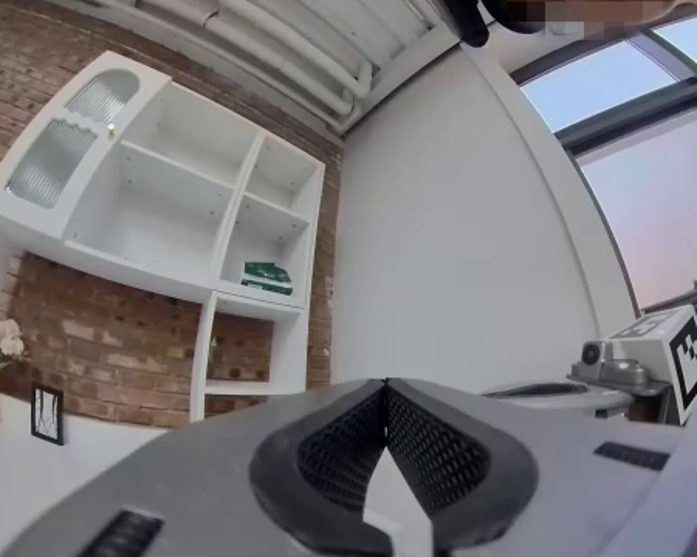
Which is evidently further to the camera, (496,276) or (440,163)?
(440,163)

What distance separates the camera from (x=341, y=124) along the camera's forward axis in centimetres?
140.7

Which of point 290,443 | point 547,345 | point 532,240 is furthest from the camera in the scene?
point 532,240

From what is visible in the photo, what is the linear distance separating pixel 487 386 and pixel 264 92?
6.430ft

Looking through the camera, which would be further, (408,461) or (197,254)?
(197,254)

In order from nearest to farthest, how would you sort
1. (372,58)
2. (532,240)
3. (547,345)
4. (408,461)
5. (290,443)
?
(290,443)
(408,461)
(547,345)
(532,240)
(372,58)

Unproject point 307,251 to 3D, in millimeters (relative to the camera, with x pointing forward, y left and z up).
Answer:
(846, 150, 97)

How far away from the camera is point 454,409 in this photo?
0.229 ft

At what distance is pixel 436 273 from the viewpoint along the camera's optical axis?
2.632ft

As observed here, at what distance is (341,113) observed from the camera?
130.9cm

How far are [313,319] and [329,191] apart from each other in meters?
0.824

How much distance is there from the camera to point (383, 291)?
981mm

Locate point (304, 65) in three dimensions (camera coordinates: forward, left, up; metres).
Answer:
(1.157, 0.331, 1.339)

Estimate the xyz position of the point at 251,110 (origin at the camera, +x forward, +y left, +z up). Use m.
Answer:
(1.210, 0.631, 1.014)

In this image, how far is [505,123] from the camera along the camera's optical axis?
681 mm

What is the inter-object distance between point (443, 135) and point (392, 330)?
924 millimetres

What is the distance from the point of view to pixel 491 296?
2.056 ft

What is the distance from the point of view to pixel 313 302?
1.182m

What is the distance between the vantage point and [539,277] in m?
0.524

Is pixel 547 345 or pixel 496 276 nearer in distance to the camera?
pixel 547 345

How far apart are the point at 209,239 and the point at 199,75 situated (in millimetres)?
1106

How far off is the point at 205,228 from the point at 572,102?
184.9 centimetres

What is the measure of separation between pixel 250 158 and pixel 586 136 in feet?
4.693
